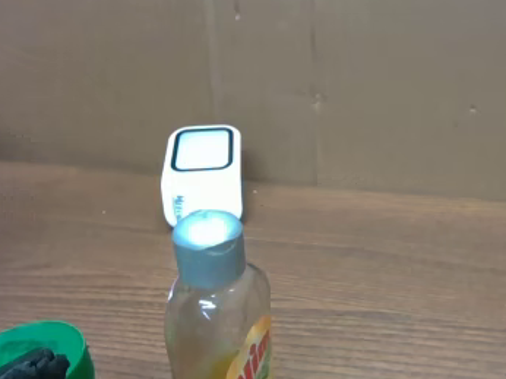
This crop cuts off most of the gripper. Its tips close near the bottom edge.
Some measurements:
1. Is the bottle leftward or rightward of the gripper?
left
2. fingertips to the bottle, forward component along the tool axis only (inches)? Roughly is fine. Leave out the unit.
4
